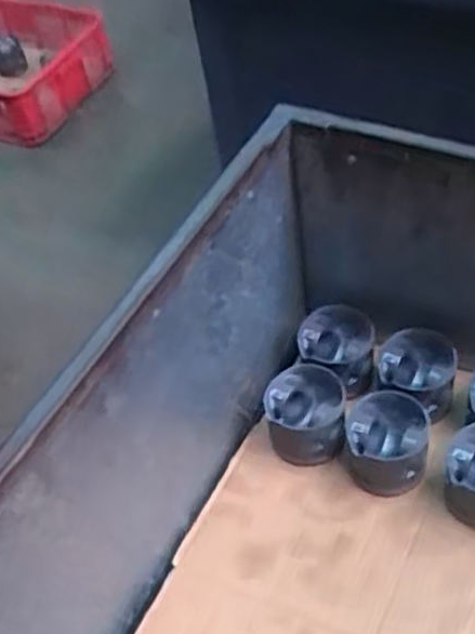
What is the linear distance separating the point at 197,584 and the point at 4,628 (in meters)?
0.240

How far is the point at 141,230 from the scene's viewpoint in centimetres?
181.6

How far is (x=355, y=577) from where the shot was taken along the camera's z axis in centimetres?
77.2

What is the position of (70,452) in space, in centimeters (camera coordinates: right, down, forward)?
(-12.8, 10.8, 61.9)

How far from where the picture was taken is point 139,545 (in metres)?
0.753

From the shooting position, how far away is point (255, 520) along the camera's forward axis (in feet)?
2.757

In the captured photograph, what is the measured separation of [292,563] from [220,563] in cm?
7.6

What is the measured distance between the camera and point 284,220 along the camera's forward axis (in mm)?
856

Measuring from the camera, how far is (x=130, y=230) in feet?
6.002

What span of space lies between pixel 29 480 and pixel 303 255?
1.507 feet

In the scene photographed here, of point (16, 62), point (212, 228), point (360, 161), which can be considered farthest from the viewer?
point (16, 62)

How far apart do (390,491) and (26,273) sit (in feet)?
3.896

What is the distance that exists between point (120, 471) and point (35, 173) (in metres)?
1.398

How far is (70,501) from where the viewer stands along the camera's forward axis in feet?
2.063

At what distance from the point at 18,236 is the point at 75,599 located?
1.294 metres

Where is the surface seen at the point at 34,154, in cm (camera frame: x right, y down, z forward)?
(-48.0, -38.4, 199.3)

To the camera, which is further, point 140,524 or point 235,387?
point 235,387

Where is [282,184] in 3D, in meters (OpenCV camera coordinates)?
(0.050, -0.136, 0.829)

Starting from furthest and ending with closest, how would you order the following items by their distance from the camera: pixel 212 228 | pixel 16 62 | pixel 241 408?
1. pixel 16 62
2. pixel 241 408
3. pixel 212 228

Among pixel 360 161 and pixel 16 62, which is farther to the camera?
pixel 16 62

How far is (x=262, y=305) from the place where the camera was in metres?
0.867

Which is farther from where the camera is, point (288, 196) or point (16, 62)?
point (16, 62)

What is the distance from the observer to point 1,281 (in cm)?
177.6
